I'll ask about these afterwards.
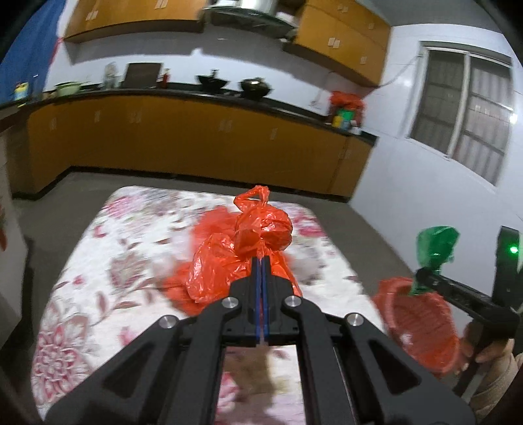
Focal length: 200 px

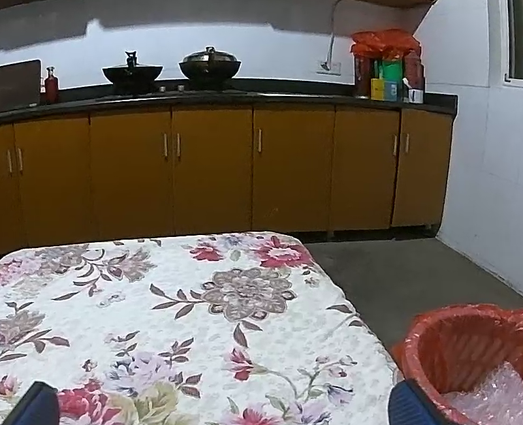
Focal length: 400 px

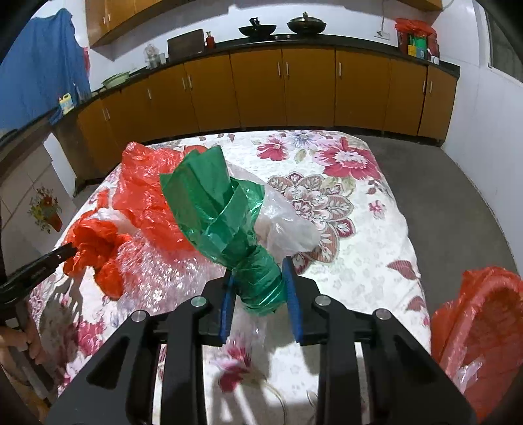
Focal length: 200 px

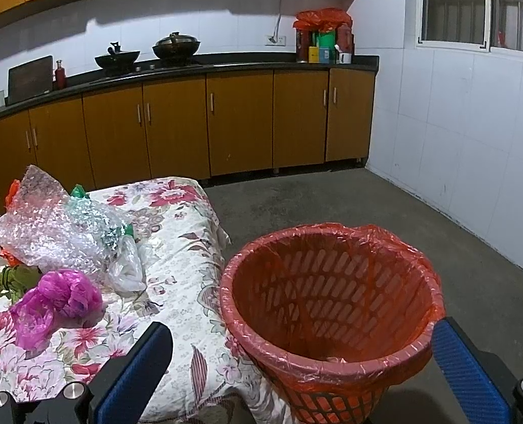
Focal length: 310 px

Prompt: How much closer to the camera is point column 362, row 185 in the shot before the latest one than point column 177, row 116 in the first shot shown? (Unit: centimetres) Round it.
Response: 111

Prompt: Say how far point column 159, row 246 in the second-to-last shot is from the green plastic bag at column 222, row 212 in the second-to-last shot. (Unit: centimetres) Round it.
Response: 9

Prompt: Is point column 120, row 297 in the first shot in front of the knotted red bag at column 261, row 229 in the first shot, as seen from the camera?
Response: no

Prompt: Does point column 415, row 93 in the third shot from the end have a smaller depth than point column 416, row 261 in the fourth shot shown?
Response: no

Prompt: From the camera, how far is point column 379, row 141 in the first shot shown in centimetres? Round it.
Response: 176

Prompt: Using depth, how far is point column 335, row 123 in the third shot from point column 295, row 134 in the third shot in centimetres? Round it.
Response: 130

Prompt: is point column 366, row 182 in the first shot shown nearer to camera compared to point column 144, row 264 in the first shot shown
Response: no

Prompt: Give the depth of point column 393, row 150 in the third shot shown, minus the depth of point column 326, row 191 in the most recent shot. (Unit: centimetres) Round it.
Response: -66

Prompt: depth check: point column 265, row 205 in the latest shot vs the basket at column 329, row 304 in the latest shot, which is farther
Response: point column 265, row 205 in the latest shot

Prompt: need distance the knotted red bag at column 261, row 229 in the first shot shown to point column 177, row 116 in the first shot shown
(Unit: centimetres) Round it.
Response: 158

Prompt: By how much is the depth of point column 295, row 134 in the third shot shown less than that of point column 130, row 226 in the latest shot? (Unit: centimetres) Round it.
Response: 9

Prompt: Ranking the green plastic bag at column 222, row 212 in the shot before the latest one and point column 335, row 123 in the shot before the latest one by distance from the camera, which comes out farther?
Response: point column 335, row 123 in the shot before the latest one

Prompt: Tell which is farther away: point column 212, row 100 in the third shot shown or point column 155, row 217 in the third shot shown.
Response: point column 212, row 100 in the third shot shown

